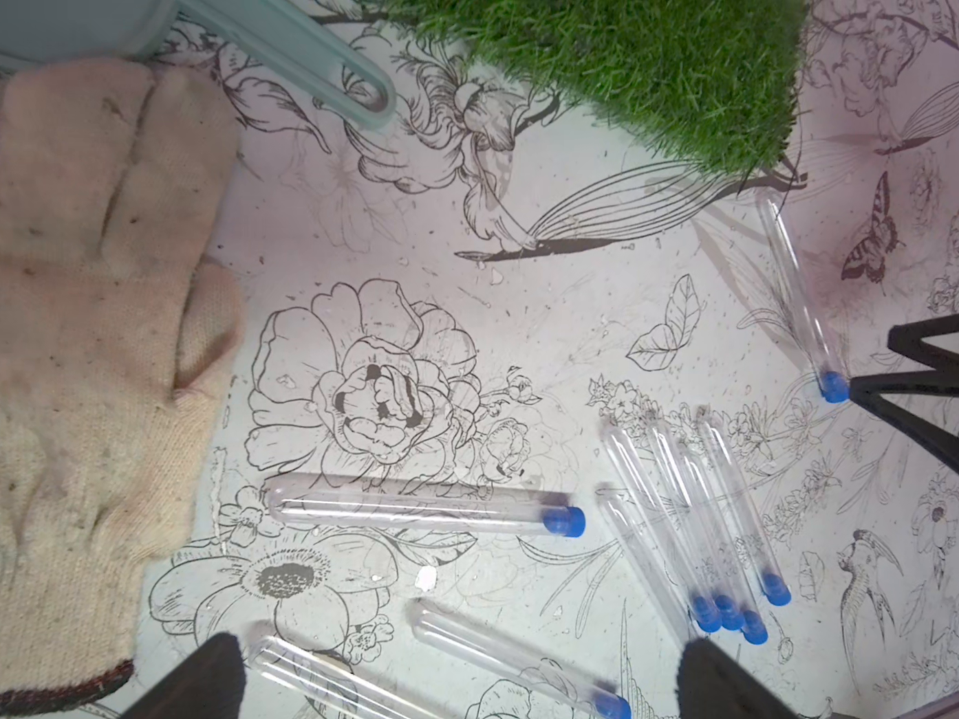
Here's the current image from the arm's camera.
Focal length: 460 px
Measure the sideways offset of the beige work glove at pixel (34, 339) from the jaws. I need it in centimetres.
Answer:
13.8 left
What is the up/down distance the TCP must travel in the tool frame to align with the beige work glove (centimetres)?
Answer:
3.7 up
I need the approach-axis distance from the fingertips to the beige work glove. I need it in centimetres. Just the number.
Answer:
7.9
